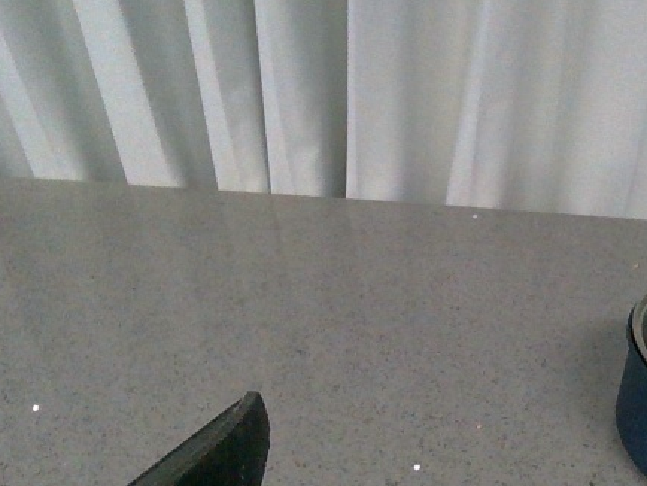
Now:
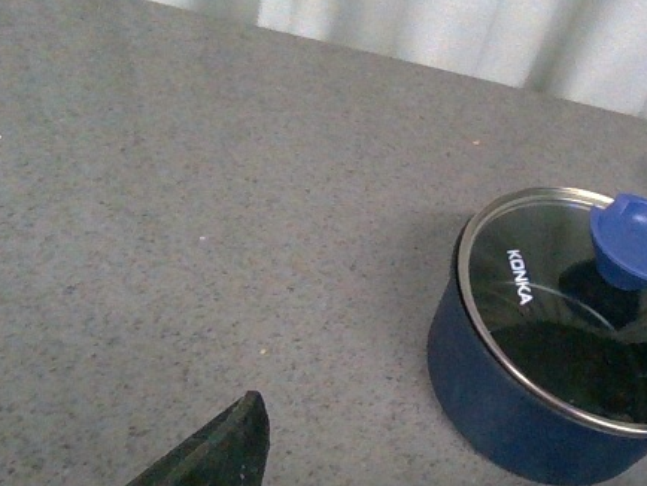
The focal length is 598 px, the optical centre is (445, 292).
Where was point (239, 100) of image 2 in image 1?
[439, 256]
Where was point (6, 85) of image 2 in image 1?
[283, 264]
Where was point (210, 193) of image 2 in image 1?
[426, 319]
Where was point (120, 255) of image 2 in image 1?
[366, 364]
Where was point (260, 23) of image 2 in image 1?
[448, 202]
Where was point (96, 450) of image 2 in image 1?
out of view
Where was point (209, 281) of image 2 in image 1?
[432, 378]
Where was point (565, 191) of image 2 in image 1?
out of view
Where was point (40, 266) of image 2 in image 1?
[314, 373]
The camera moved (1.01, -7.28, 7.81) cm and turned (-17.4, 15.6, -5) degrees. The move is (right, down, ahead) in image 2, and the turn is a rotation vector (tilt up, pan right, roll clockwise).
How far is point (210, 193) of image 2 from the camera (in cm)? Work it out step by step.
In image 1: (426, 319)
Lens distortion: small
With the camera's turn undone = (426, 319) rotated by (17.4, -15.6, 5) degrees = (258, 120)
Parallax in y = 120 − 193 = -73 px
Pixels from centre = 120 − 292 = -172 px
Depth = (focal length × move down − pixels from centre × move ahead) ÷ parallax = (598 × (-7.28) − (-172) × 7.81) ÷ (-73) = (-4353.44 − (-1343.32)) ÷ (-73) = -3010.12 ÷ (-73) = 41.2 cm
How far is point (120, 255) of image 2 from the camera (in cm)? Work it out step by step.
In image 1: (366, 364)
Lens distortion: small
With the camera's turn undone = (366, 364) rotated by (17.4, -15.6, 5) degrees = (188, 163)
Parallax in y = 163 − 255 = -92 px
Pixels from centre = 163 − 292 = -129 px
Depth = (focal length × move down − pixels from centre × move ahead) ÷ parallax = (598 × (-7.28) − (-129) × 7.81) ÷ (-92) = (-4353.44 − (-1007.49)) ÷ (-92) = -3345.95 ÷ (-92) = 36.4 cm
